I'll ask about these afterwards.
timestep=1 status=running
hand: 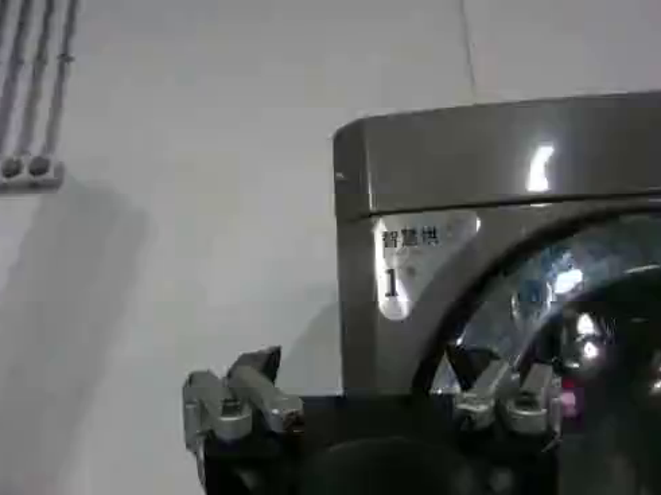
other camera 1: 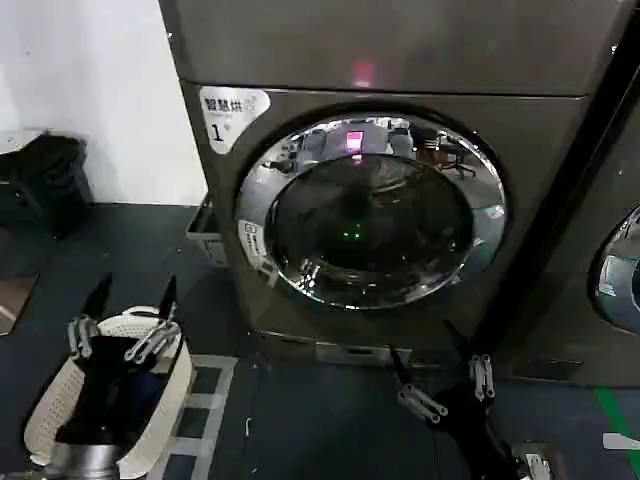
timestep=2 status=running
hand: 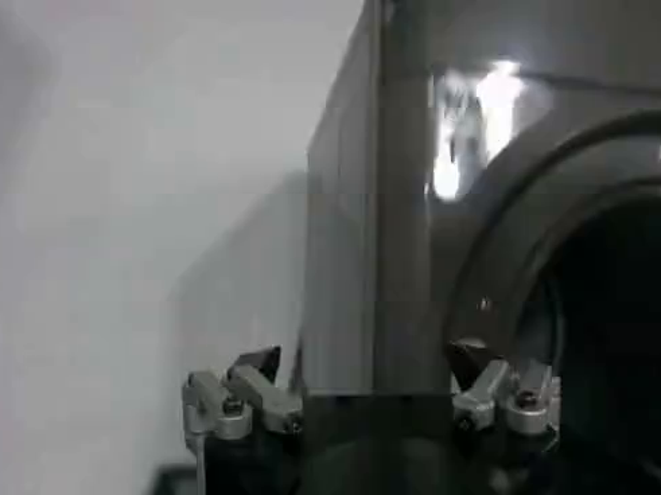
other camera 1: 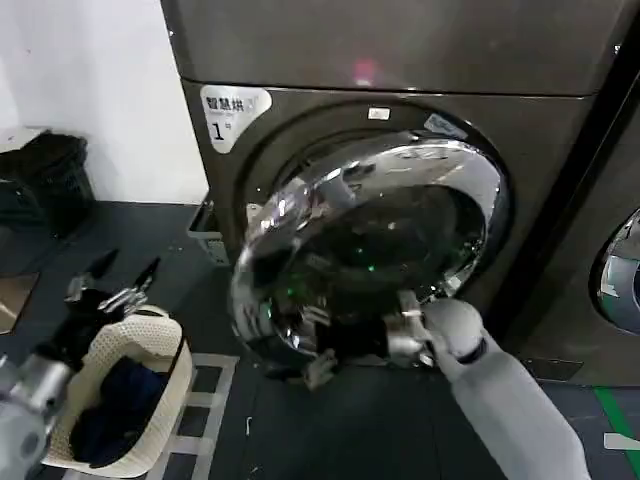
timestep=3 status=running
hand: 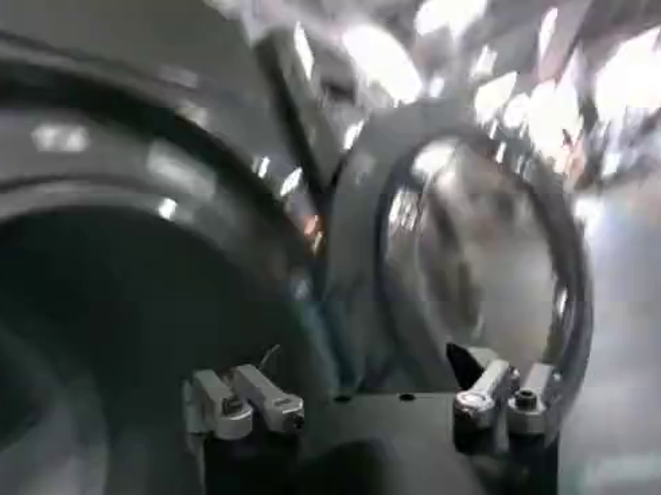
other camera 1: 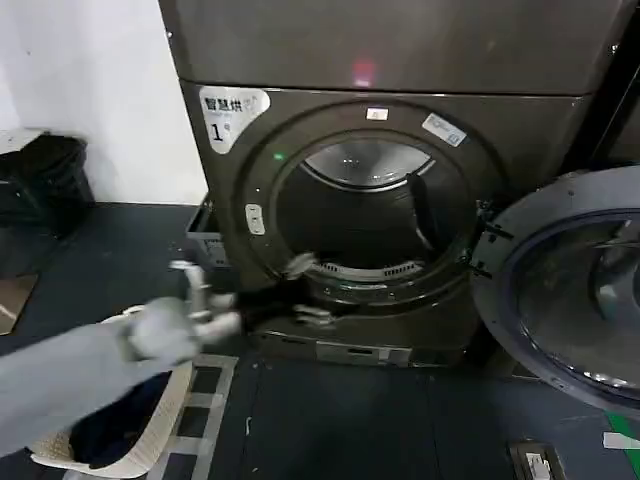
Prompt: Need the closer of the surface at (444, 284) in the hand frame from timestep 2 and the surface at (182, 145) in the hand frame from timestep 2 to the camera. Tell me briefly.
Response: It looks like the surface at (444, 284) in the hand frame from timestep 2 is nearer.

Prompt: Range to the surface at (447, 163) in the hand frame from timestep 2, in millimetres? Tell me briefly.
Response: About 417 mm from the camera.

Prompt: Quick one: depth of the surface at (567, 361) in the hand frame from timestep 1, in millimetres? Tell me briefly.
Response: I'd estimate 484 mm.

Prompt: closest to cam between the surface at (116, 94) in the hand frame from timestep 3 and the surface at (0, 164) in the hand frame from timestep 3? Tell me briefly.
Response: It's the surface at (0, 164) in the hand frame from timestep 3.

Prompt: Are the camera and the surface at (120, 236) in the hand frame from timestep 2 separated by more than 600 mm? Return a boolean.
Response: true

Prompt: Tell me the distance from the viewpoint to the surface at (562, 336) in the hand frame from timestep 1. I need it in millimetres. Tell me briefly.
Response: Roughly 484 mm from the viewpoint.

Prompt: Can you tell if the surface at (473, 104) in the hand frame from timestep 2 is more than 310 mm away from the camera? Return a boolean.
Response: true

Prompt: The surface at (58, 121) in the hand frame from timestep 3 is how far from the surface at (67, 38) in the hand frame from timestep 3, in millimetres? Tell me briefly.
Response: The distance is about 60 mm.

